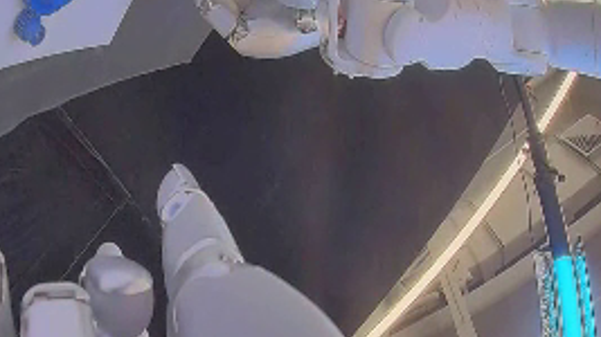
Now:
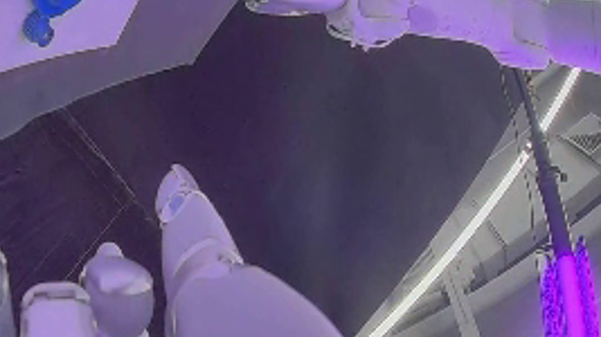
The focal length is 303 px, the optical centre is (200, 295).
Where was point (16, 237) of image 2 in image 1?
[13, 236]
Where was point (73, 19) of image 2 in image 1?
[65, 17]
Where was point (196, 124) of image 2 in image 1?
[193, 124]
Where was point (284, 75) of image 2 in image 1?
[281, 74]
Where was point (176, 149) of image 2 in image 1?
[173, 148]
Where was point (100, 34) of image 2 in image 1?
[93, 33]
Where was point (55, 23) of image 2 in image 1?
[46, 21]
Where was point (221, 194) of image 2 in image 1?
[218, 194]
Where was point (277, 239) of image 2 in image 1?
[274, 239]
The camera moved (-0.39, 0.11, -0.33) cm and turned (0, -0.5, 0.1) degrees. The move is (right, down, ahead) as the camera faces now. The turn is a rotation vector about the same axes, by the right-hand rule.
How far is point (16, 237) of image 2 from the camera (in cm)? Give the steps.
Match in image 1: (13, 236)
Lens distortion: too large to triangulate
Depth ≈ 70.9 cm
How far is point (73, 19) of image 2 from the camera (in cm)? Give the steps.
Match in image 1: (65, 17)
Lens distortion: too large to triangulate
Depth ≈ 23.0 cm
